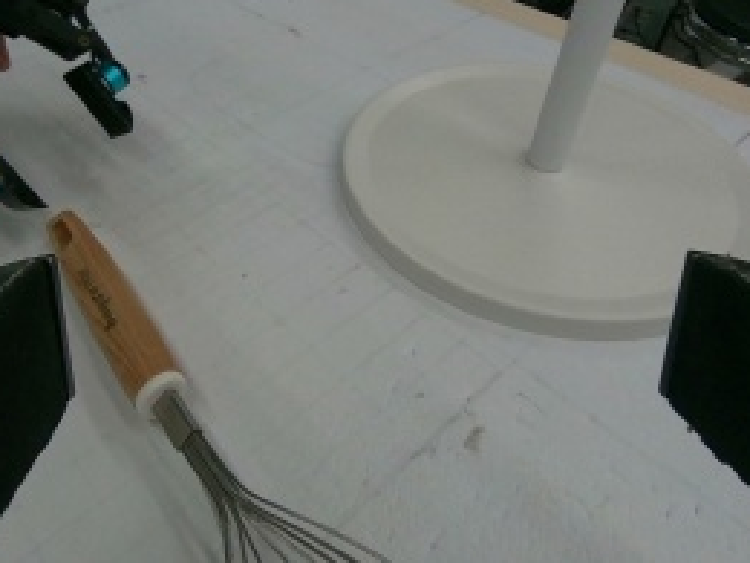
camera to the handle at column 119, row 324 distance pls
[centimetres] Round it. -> Depth: 23 cm.
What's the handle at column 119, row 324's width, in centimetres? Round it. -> My estimate is 2 cm.
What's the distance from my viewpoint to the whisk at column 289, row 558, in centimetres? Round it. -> The camera is 19 cm from the whisk at column 289, row 558.
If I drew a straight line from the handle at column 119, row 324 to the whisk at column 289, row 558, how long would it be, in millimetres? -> They're about 99 mm apart.
